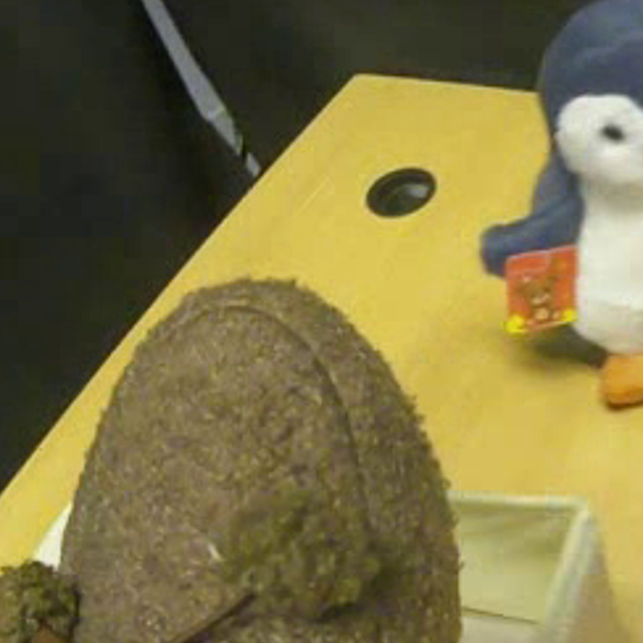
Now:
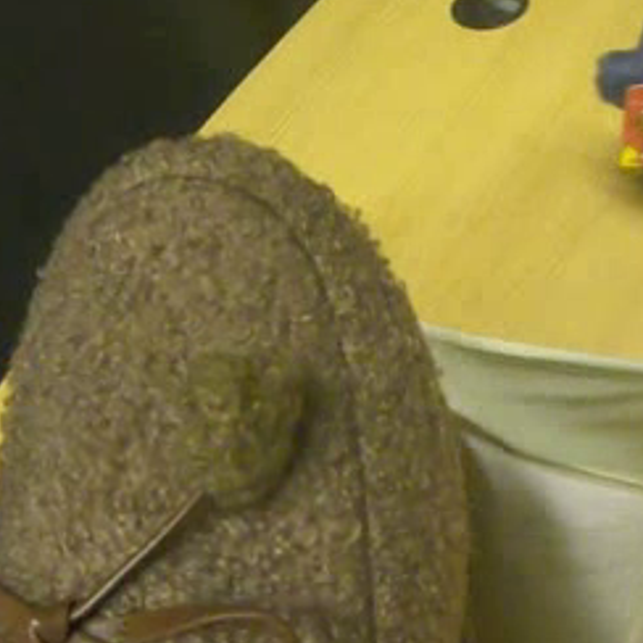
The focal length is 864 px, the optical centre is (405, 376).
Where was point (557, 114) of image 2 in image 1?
[462, 290]
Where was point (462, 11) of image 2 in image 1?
[376, 200]
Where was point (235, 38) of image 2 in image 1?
[171, 234]
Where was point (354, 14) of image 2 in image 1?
[279, 208]
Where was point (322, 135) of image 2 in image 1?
hidden
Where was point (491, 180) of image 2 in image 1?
[401, 350]
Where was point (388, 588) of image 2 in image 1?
moved
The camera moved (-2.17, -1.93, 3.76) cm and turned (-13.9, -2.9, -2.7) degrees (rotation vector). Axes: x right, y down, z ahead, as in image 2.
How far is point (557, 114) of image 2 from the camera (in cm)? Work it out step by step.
Same point in image 1: (462, 290)
Lens distortion: too large to triangulate
Depth by eye ≈ 51.0 cm
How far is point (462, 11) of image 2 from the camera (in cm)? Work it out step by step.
Same point in image 1: (376, 200)
Lens distortion: too large to triangulate
Depth by eye ≈ 58.2 cm
